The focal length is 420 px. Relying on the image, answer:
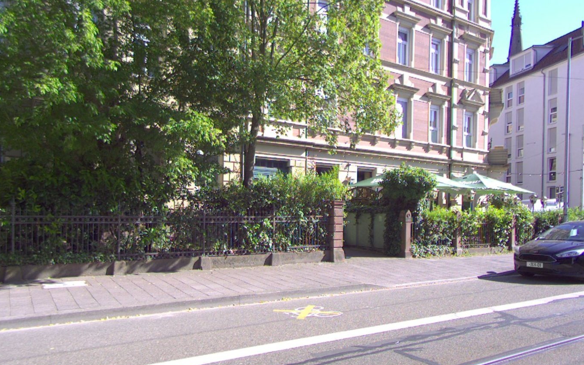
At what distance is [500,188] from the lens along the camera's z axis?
75.9 feet

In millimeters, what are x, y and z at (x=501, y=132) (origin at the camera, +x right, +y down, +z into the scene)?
(22954, -5239, 49535)

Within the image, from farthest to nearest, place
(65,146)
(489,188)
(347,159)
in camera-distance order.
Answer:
(489,188), (347,159), (65,146)

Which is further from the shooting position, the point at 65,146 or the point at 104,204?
the point at 104,204

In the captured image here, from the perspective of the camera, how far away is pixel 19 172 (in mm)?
8321

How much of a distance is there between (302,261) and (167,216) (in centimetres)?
381

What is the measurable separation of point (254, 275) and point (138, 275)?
7.91ft

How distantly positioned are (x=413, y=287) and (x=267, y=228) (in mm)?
3860

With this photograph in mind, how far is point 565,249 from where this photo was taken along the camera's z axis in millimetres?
10830

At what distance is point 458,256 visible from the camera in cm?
1395

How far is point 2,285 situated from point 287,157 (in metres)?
12.7

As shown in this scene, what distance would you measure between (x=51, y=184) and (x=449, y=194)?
21.7 metres

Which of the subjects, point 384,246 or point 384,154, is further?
point 384,154

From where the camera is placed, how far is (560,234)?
1169cm

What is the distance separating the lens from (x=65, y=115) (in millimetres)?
7315

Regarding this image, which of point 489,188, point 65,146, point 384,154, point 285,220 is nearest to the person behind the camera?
point 65,146

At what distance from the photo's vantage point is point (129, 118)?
937 centimetres

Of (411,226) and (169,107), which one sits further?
(411,226)

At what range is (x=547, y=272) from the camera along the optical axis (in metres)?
11.9

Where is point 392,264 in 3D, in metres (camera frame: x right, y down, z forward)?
(2.73, 2.17, 11.75)

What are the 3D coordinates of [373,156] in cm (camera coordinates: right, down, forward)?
(401, -121, 2172)

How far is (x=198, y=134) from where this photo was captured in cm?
896

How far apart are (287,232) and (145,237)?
3809mm
